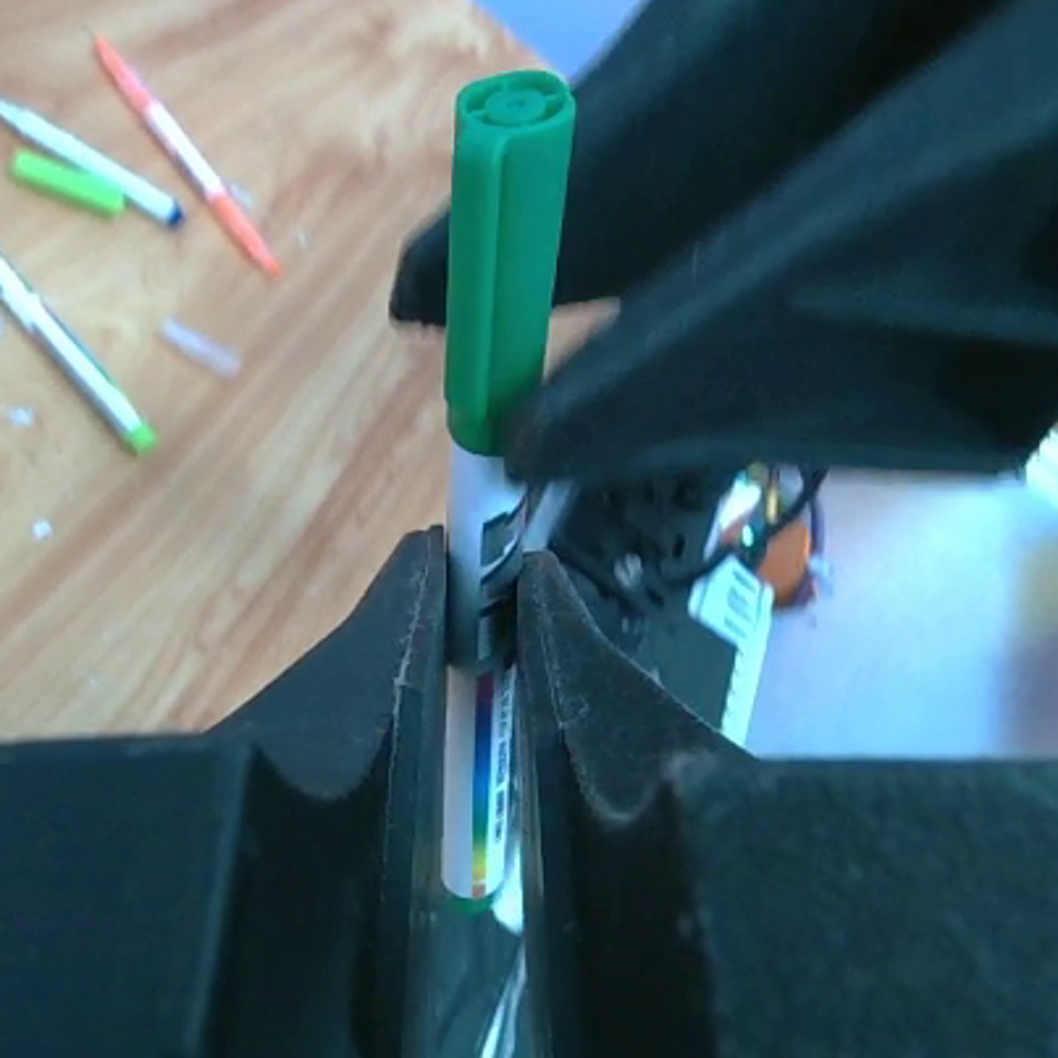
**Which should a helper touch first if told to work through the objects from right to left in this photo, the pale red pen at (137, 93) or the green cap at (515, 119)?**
the green cap

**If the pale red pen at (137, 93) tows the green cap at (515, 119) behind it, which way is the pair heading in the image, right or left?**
left

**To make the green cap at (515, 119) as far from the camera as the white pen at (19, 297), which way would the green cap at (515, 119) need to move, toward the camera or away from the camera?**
away from the camera

